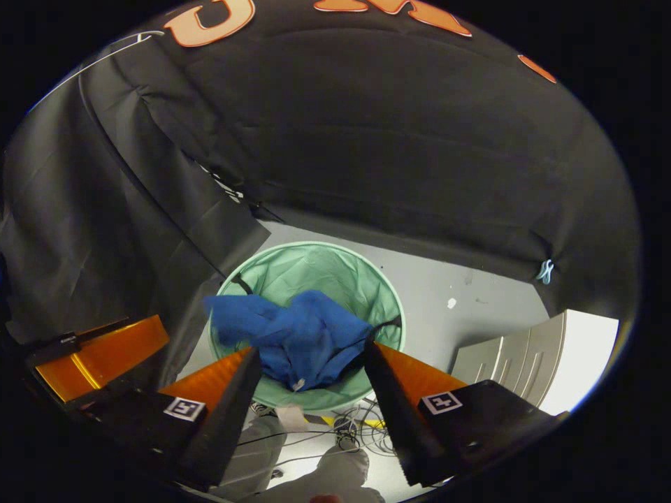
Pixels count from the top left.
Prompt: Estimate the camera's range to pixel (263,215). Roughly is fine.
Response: 116 cm

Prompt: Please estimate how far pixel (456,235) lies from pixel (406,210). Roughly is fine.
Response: 27 cm

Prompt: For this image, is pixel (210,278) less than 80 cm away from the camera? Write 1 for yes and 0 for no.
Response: 0

